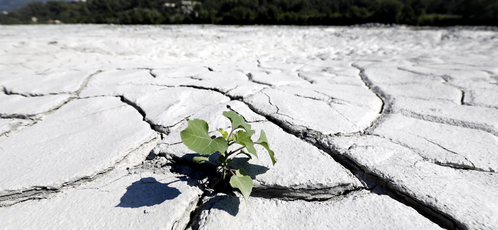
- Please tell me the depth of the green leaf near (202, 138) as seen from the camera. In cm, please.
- From the viewpoint of this photo, the green leaf near (202, 138) is 33.2 centimeters away.
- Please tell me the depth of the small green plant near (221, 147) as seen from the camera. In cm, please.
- From the viewpoint of this photo, the small green plant near (221, 147) is 32.6 centimeters away.
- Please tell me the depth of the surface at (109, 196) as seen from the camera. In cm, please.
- From the viewpoint of this photo, the surface at (109, 196) is 37.0 centimeters away.
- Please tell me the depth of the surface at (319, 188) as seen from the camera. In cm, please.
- From the viewpoint of this photo, the surface at (319, 188) is 38.3 centimeters away.
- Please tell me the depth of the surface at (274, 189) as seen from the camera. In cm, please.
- From the viewpoint of this photo, the surface at (274, 189) is 38.4 centimeters away.
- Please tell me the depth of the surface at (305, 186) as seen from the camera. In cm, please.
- From the viewpoint of this photo, the surface at (305, 186) is 38.4 centimeters away.
